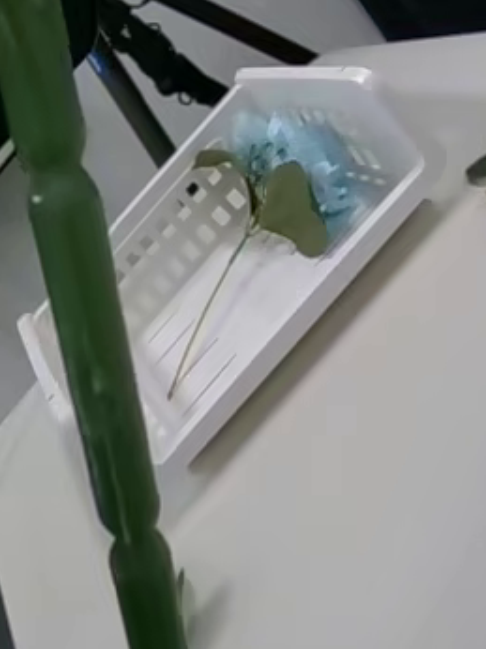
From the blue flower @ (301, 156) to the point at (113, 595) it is 40.7 centimeters.
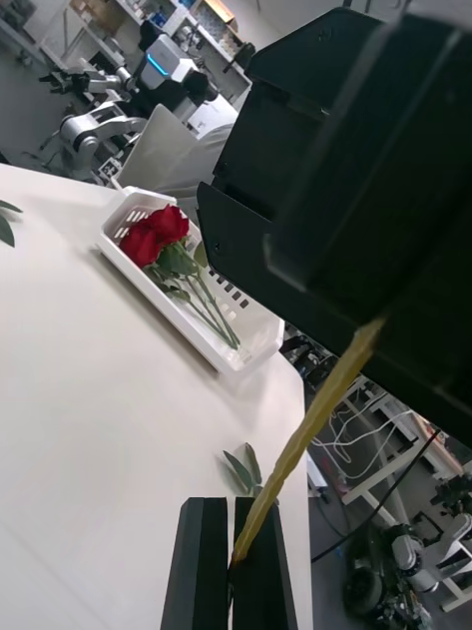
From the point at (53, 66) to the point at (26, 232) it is 615.3 centimeters.
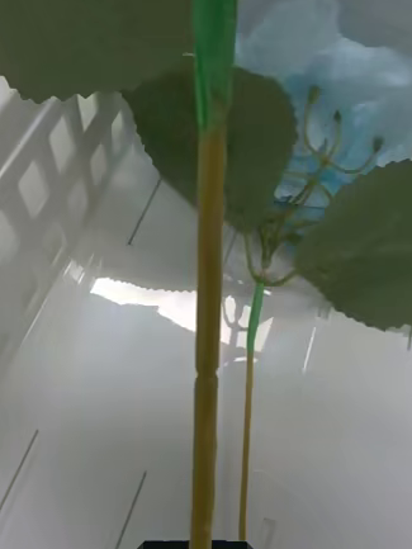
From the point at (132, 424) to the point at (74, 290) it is 7.2 centimeters.
